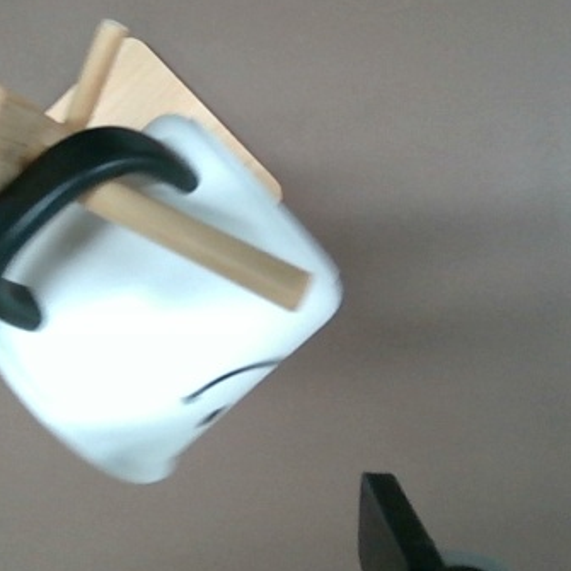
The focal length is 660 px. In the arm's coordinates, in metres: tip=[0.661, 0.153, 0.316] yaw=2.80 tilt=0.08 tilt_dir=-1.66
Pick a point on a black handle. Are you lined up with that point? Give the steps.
Black handle: pixel (91, 157)
Spot straight below the gripper: (178, 454)
Offset right in the image ≈ -0.017 m
Offset up in the image ≈ 0.089 m
Image right, in the arm's axes = (cos(yaw), sin(yaw)) = (cos(2.80), sin(2.80)) = (-0.942, 0.335)
Image up, in the arm's axes = (-sin(yaw), cos(yaw)) = (-0.335, -0.942)
Move = offset right × image right + offset up × image up = -0.017 × (-0.942, 0.335) + 0.089 × (-0.335, -0.942) = (-0.014, -0.090) m
Target = tip + move = (0.661, 0.153) + (-0.014, -0.090) = (0.647, 0.063) m
Distance to move = √((-0.014)² + (-0.090)²) = 0.091 m
Lined up (within 0.02 m)? 0.091 ≥ 0.02, so no
